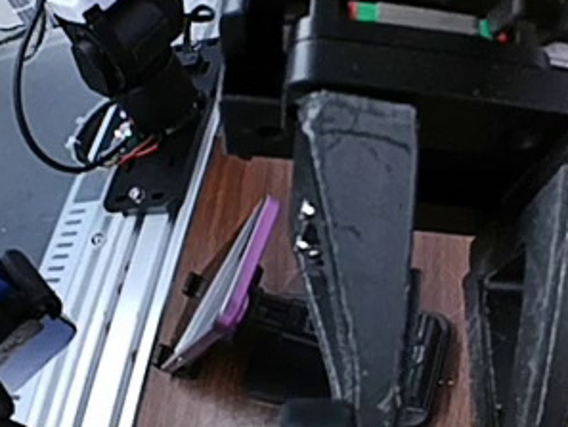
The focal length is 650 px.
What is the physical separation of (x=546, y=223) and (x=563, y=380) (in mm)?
29

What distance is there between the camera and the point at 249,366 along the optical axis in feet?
1.286

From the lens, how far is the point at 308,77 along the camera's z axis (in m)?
0.109

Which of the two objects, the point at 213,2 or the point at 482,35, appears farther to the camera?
the point at 213,2

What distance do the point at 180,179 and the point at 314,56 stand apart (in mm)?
400

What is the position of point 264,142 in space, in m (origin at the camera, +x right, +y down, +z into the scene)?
(-0.004, -0.016, 0.150)

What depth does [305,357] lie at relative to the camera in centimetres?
38.3

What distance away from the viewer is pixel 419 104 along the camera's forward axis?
11.1cm

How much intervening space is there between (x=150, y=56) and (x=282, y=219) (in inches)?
6.08

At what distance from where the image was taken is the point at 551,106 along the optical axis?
10.8cm

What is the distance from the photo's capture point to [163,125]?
524mm

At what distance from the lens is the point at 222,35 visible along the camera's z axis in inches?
4.75

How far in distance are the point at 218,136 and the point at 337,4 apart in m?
0.421

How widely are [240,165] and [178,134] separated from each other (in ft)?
0.218

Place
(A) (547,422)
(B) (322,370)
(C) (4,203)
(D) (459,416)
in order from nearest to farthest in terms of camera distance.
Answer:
(A) (547,422) → (D) (459,416) → (B) (322,370) → (C) (4,203)

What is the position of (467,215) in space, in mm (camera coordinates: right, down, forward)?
(43, 0, 150)

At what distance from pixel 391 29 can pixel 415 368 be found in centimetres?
25.1

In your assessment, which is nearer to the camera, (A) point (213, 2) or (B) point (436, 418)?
(B) point (436, 418)

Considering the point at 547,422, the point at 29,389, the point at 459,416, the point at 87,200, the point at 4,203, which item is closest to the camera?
the point at 547,422

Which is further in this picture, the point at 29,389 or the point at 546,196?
the point at 29,389

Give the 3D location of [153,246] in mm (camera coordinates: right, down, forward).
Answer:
(-97, 24, 481)

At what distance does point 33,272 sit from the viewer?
199mm

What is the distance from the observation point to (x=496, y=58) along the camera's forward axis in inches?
4.39
